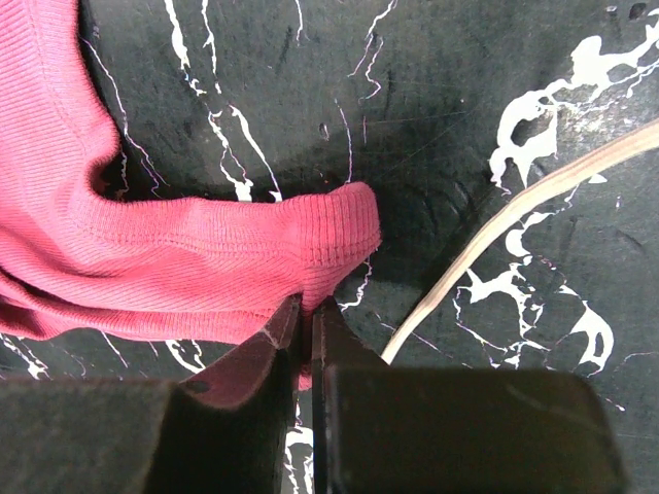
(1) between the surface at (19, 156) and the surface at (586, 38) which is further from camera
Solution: surface at (19, 156)
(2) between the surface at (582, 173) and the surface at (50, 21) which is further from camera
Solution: surface at (50, 21)
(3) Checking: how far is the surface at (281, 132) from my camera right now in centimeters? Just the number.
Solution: 14.0
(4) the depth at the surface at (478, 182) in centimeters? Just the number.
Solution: 13.1
